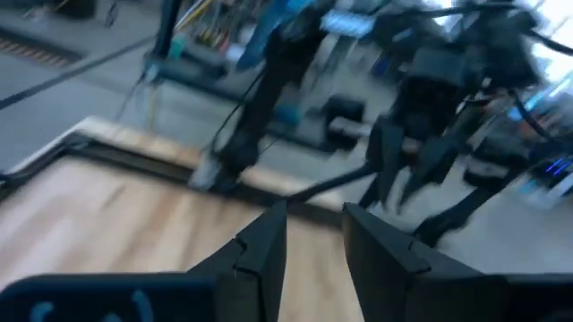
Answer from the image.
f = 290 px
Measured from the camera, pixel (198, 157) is 0.81 metres away.
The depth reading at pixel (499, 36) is 0.30 metres.
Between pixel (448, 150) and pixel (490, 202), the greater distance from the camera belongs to pixel (490, 202).
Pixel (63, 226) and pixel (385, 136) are 0.57 metres apart.
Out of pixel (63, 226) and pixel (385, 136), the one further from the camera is pixel (63, 226).
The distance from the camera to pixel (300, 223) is 0.73 metres.
